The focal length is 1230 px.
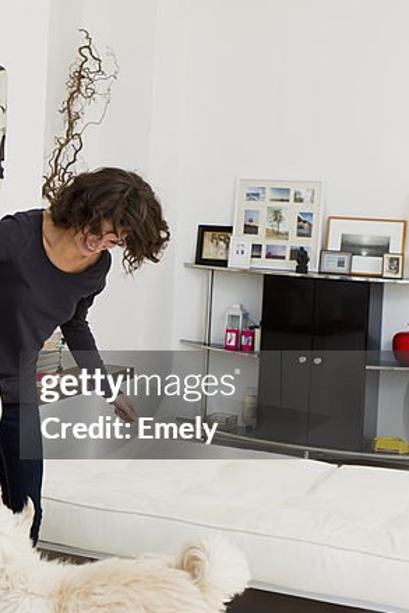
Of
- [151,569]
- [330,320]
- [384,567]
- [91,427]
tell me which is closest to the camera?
[151,569]

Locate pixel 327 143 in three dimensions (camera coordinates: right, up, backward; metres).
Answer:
(0.67, 0.90, -6.73)

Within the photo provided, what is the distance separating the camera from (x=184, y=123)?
7056mm

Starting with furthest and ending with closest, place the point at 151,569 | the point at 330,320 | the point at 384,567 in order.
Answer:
1. the point at 330,320
2. the point at 384,567
3. the point at 151,569

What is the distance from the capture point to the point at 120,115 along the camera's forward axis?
6.81 metres

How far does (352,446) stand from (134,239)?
3.67 meters

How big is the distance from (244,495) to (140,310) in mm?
2873

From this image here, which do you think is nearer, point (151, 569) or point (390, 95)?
point (151, 569)

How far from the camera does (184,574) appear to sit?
303cm

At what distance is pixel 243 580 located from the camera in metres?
3.07

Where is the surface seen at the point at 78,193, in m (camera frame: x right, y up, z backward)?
(-0.31, 0.28, -3.01)

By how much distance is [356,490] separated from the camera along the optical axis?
4.22m

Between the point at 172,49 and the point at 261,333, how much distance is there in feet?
5.51

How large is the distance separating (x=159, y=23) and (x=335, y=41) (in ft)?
3.19

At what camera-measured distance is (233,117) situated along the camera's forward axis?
694 cm

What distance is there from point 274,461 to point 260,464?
2.8 inches

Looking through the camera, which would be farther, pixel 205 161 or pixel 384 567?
pixel 205 161

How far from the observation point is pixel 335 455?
254 inches

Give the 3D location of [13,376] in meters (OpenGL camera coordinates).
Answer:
(-0.51, -0.18, -3.25)

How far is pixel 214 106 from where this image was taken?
6.98 metres

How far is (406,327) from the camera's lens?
661 cm

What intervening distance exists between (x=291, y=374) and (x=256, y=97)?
1576 mm

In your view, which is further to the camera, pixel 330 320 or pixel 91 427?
pixel 330 320
